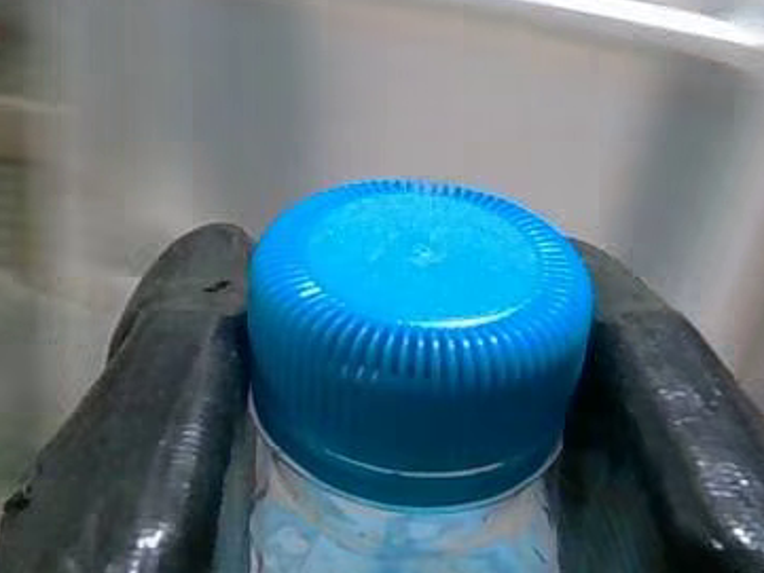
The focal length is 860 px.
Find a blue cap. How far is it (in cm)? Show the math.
Position in the image: (417, 309)
Opposite edges: (250, 344), (587, 344)
Apparent span = 587 - 250 = 337 px
Real span ≈ 2.8 cm
Distance from the camera = focal length × real span / apparent span = 860 × 2.8 / 337 = 7.1 cm
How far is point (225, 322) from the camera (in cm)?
7.4
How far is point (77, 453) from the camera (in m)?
0.06
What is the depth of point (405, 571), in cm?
7.7
